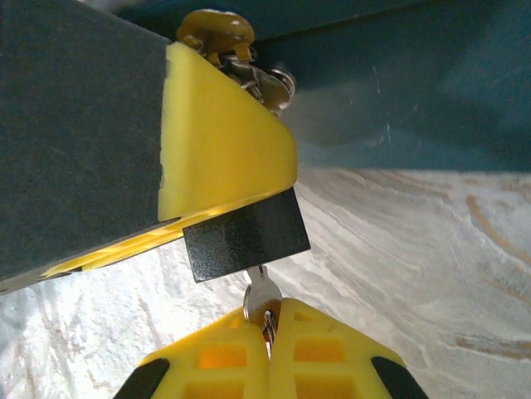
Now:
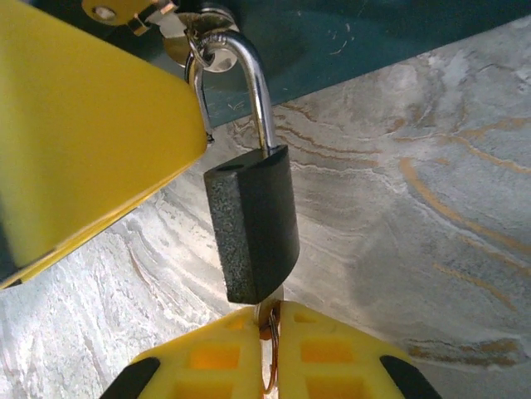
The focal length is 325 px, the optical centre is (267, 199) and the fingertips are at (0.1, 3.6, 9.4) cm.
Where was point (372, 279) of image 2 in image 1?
[432, 284]
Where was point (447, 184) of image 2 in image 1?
[504, 221]
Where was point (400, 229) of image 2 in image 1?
[461, 249]
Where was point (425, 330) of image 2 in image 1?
[472, 327]
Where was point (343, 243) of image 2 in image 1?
[411, 253]
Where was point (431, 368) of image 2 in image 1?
[475, 356]
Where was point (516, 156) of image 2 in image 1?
out of view
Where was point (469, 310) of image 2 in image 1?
[510, 316]
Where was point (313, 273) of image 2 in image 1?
[380, 272]
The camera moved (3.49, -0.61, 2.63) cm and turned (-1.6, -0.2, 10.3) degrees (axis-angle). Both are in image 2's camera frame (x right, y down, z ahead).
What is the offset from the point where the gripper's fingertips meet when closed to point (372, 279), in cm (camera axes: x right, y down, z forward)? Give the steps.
Match in image 1: (432, 284)
Lens distortion: small
With the camera's turn undone = (432, 284) rotated by (1.6, 0.2, -10.3) degrees = (444, 244)
Shift in x = 444 - 372 = 72 px
Pixels from centre = 444 - 267 = 177 px
Depth = (focal length * move right - pixels from centre * move ahead) / shift = (325 * 3.49 - 177 * 2.63) / 72 = (1134.25 - 465.51) / 72 = 668.74 / 72 = 9.3 cm
Right of the camera = (x - centre x) * depth / focal length = (372 - 267) * 9.3 / 325 = 3.0 cm
Down from the camera = (y - centre y) * depth / focal length = (279 - 199) * 9.3 / 325 = 2.3 cm
Offset = (right, down, depth) - fingertips = (3.0, 2.3, 9.3) - (0.1, 3.6, 9.4) = (2.9, -1.3, -0.1) cm
Would the fingertips close on that exact spot? maybe
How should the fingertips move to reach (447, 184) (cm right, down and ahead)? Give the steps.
Match in image 1: (504, 221)
Lens distortion: small
With the camera's turn undone = (504, 221) rotated by (1.6, 0.2, -10.3) degrees = (505, 169)
Shift in x = 505 - 447 = 58 px
Pixels from centre = 505 - 267 = 238 px
Depth = (focal length * move right - pixels from centre * move ahead) / shift = (325 * 3.49 - 238 * 2.63) / 58 = (1134.25 - 625.94) / 58 = 508.31 / 58 = 8.8 cm
Right of the camera = (x - centre x) * depth / focal length = (447 - 267) * 8.8 / 325 = 4.9 cm
Down from the camera = (y - centre y) * depth / focal length = (184 - 199) * 8.8 / 325 = -0.4 cm
Offset = (right, down, depth) - fingertips = (4.9, -0.4, 8.8) - (0.1, 3.6, 9.4) = (4.8, -4.0, -0.6) cm
Would the fingertips close on that exact spot? no
